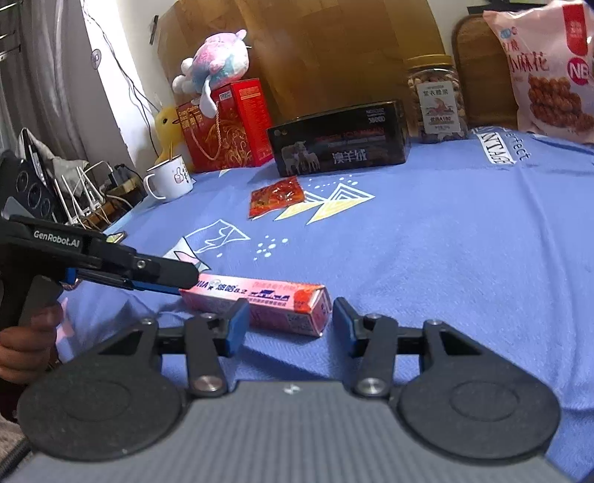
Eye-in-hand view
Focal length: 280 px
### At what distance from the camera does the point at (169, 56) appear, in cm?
Approx. 63.9 centimetres

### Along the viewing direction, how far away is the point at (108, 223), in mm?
Approx. 722 millimetres

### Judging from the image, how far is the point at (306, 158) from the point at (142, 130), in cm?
Approx. 70.5 centimetres

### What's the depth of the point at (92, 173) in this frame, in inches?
Approx. 33.2 inches

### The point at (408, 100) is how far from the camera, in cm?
Approx. 46.6 centimetres

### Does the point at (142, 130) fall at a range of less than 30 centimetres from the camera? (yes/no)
No

